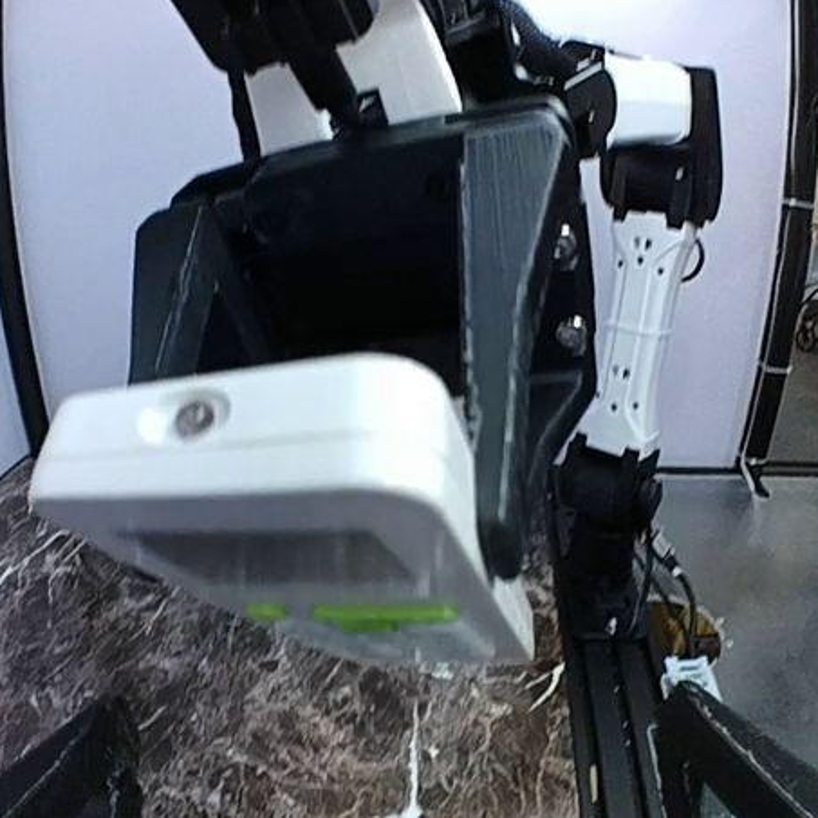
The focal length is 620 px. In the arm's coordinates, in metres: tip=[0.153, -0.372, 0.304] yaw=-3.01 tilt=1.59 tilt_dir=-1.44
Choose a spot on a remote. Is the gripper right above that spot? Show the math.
Remote: at (275, 492)
Where the gripper would land: (400, 731)
Error right in the image ~ -0.013 m
Error up in the image ~ -0.012 m (as if seen from straight overhead; perspective puts the point's pixel above the landing spot)
Image right, in the arm's axes = (cos(yaw), sin(yaw)) = (cos(-3.01), sin(-3.01)) = (-0.991, -0.131)
Image up, in the arm's axes = (-sin(yaw), cos(yaw)) = (0.131, -0.991)
Move = error right * image right + error up * image up = -0.013 * (-0.991, -0.131) + (-0.012) * (0.131, -0.991) = (0.011, 0.014) m
New position = tip + move = (0.153, -0.372) + (0.011, 0.014) = (0.164, -0.358) m
Distance to move = sqrt(0.011**2 + 0.014**2) = 0.018 m
Lined up (within 0.02 m)? 0.018 < 0.02, so yes
